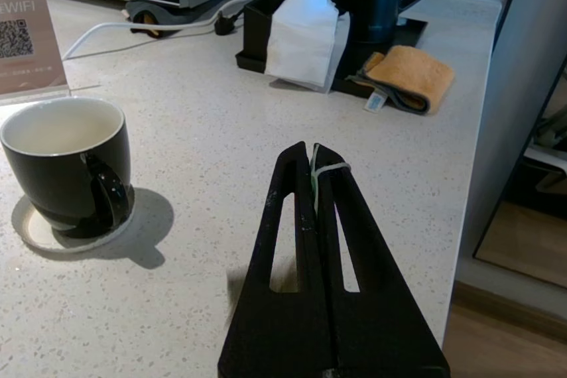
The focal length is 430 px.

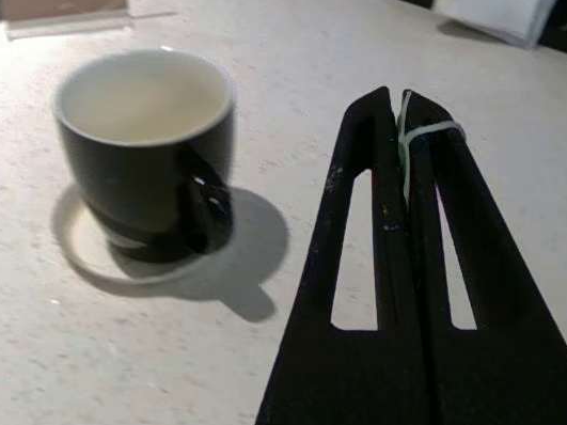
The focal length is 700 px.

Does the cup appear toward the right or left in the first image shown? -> left
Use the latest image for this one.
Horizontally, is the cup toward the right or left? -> left
